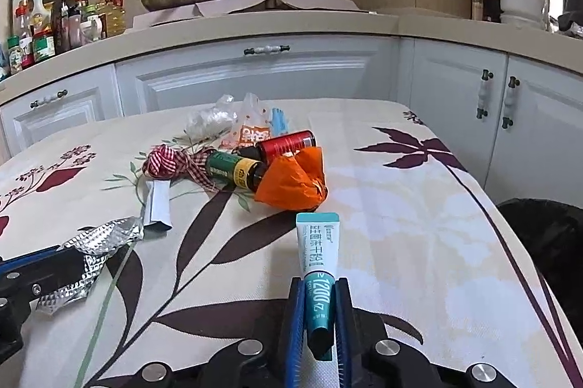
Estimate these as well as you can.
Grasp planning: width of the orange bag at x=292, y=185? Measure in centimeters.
approximately 4.3 cm
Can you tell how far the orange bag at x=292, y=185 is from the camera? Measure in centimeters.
approximately 18.9 cm
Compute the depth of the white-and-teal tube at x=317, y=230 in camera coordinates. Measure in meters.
approximately 0.154 m
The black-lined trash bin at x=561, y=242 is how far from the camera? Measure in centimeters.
approximately 35.6 cm
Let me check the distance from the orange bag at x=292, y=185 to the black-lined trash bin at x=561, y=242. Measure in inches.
approximately 16.2 in
